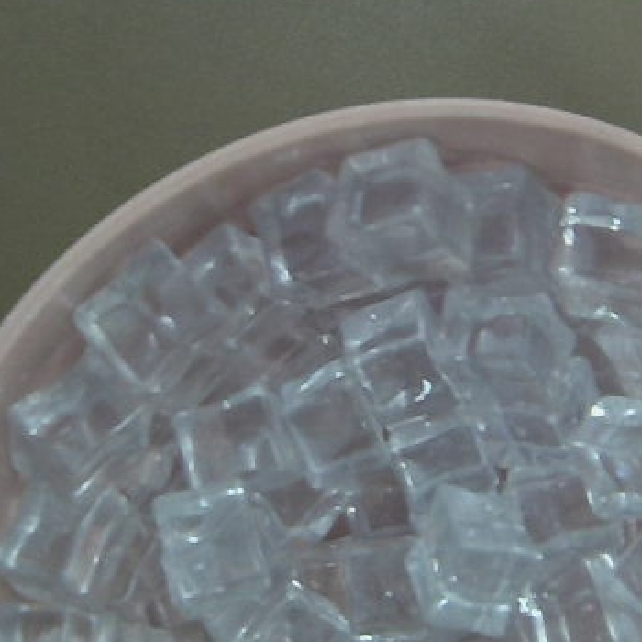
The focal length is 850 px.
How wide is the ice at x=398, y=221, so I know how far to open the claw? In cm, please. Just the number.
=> 3.0
